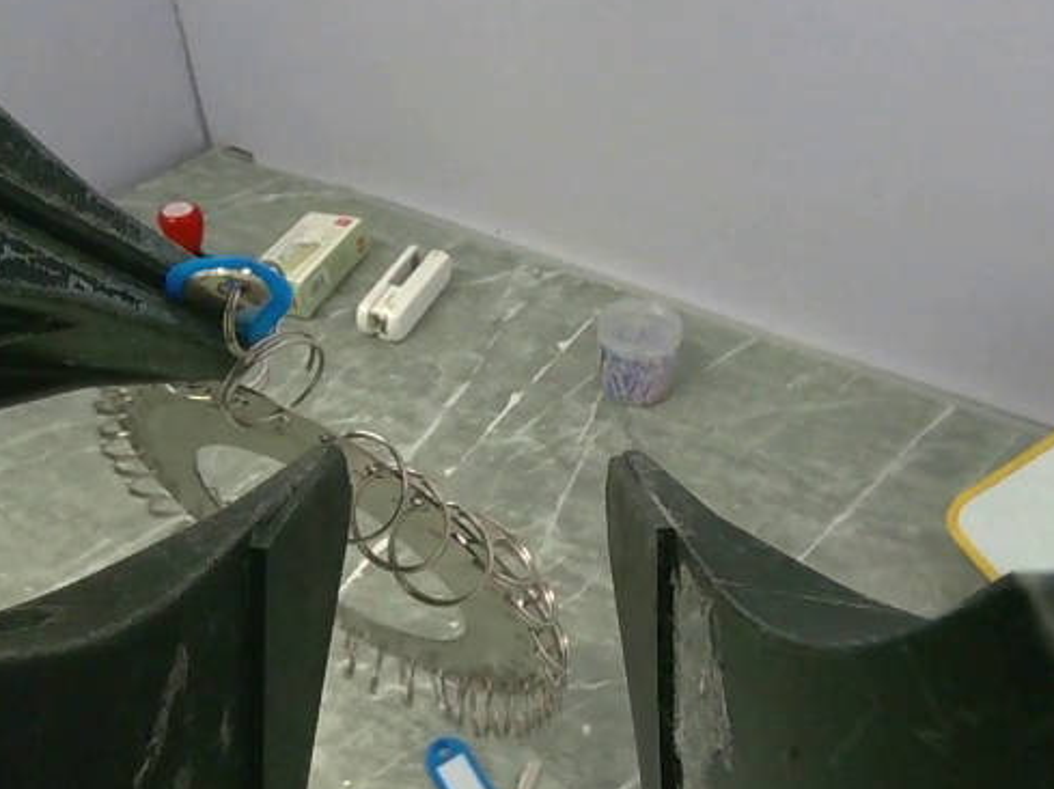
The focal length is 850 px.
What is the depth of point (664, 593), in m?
0.093
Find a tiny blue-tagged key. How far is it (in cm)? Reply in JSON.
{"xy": [458, 774], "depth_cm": 41.1}
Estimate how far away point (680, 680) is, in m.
0.085
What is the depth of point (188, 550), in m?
0.095
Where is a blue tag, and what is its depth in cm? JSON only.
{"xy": [257, 324], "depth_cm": 15.6}
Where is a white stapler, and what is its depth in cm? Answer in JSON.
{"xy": [399, 300], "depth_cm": 67.0}
